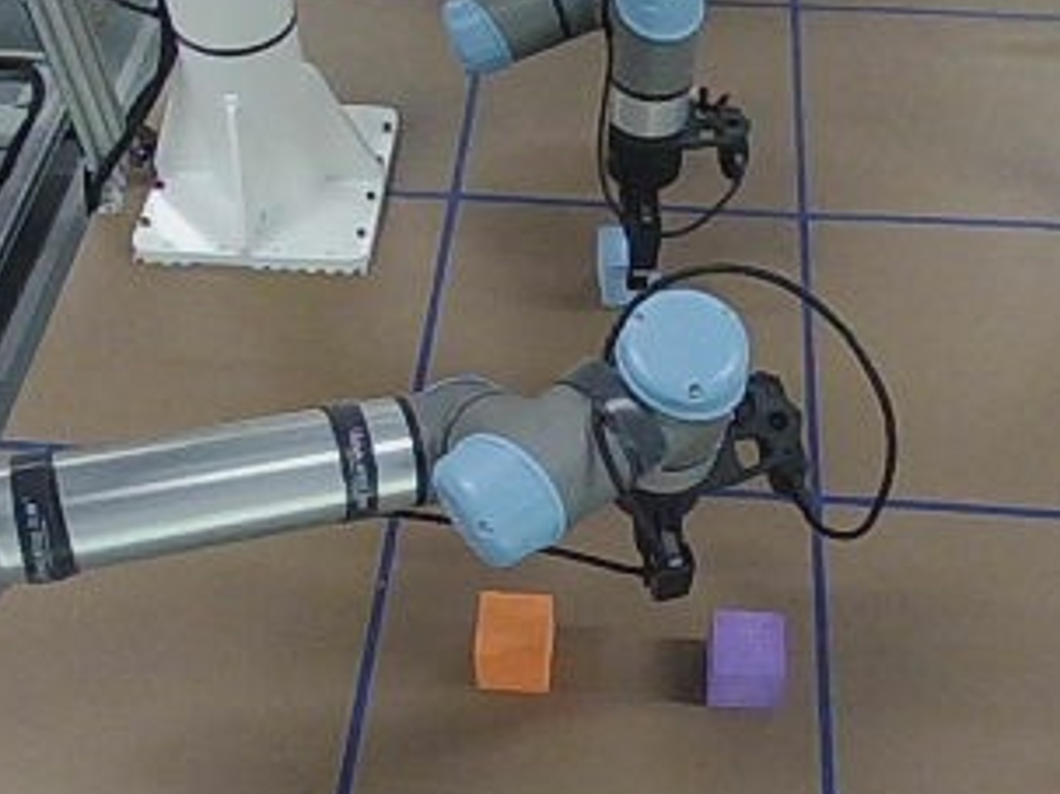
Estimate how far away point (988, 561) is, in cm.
119.3
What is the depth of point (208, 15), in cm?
123.3
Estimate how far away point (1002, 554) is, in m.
1.197
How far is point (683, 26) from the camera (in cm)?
112.7
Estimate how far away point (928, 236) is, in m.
1.446
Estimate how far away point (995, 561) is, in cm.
119.3
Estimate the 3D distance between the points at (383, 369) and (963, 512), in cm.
59.3
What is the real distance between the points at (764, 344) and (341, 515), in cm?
65.6
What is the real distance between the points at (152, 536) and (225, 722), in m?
0.363
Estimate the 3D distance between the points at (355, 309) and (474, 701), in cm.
48.2
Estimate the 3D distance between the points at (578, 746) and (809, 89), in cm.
92.5
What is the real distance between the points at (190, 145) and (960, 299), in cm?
85.7
